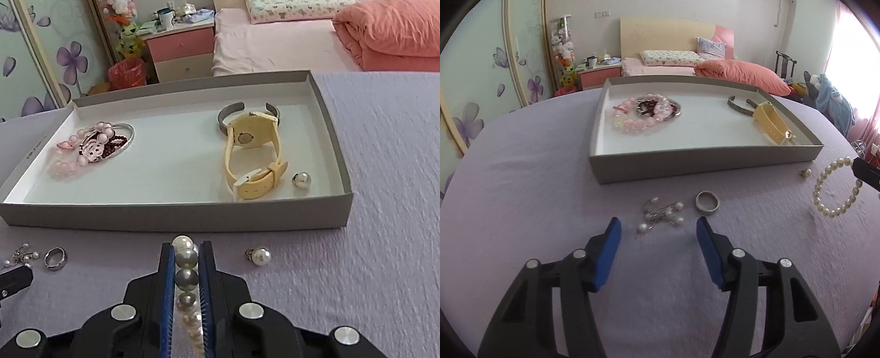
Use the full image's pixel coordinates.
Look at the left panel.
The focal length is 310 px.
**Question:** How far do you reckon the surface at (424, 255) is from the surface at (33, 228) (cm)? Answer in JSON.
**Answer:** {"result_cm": 33.8}

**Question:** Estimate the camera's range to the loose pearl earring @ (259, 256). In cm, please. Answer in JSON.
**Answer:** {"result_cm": 20.1}

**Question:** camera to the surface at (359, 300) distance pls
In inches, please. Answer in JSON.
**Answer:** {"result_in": 6.7}

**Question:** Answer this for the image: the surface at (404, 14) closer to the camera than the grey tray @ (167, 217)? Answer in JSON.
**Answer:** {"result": false}

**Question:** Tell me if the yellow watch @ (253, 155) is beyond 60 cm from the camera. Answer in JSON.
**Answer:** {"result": false}

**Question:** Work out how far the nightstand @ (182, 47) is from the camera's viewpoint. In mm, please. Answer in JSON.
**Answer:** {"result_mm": 1831}

